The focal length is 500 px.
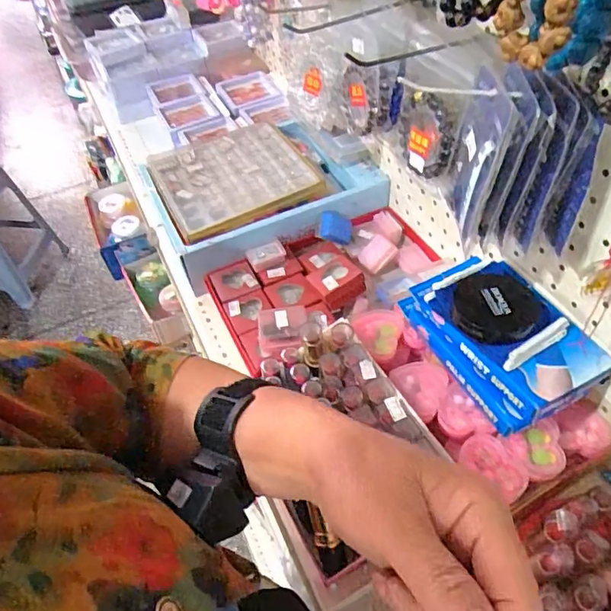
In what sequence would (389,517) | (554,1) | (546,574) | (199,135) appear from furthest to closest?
1. (199,135)
2. (546,574)
3. (554,1)
4. (389,517)

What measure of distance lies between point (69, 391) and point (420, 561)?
21.7cm

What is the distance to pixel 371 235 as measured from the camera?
64.9 cm

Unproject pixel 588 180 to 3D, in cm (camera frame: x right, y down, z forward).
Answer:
(20.2, -8.9, 35.8)

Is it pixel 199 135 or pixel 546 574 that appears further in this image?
pixel 199 135

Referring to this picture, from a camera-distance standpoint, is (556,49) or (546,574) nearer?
(556,49)

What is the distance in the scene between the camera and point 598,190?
380mm

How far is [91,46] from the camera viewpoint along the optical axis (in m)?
0.92

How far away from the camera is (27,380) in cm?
27.4

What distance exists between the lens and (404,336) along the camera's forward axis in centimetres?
51.8

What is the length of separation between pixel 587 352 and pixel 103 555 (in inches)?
15.42

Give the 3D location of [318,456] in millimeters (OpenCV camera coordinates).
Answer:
(7, 74, 247)

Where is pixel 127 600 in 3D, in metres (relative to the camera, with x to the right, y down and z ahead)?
(-0.075, 0.124, 0.211)

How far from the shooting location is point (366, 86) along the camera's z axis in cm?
48.7

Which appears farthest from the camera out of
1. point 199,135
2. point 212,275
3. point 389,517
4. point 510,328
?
point 199,135

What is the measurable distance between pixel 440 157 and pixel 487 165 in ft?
0.25

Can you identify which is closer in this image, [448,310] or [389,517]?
[389,517]

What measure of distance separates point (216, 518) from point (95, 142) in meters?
1.19

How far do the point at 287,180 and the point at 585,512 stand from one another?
463mm

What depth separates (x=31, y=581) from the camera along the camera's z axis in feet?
0.63

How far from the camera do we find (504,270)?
1.570ft

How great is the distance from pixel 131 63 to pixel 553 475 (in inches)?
35.74

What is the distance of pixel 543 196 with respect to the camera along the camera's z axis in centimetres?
37.3
